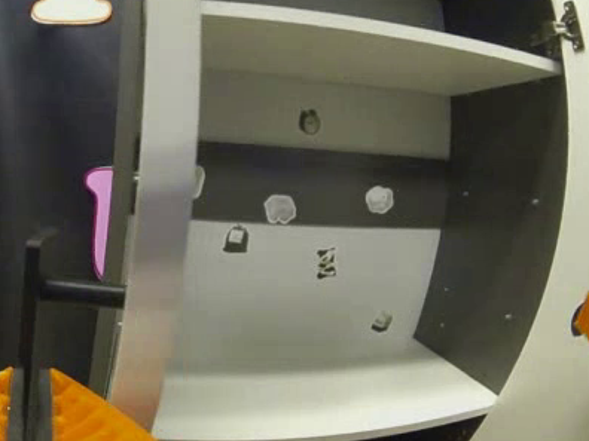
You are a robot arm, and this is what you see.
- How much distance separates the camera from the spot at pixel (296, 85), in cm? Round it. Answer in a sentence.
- It's about 64 cm away.
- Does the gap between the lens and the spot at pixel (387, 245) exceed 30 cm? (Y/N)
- Y.
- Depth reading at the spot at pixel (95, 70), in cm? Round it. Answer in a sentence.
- It's about 75 cm away.
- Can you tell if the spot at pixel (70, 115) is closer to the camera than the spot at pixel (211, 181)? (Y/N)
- N.
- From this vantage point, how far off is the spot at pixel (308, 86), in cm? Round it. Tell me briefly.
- Around 65 cm.
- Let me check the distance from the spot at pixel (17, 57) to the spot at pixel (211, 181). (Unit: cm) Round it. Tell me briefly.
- Approximately 46 cm.
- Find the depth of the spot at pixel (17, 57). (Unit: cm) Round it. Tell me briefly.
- Roughly 69 cm.
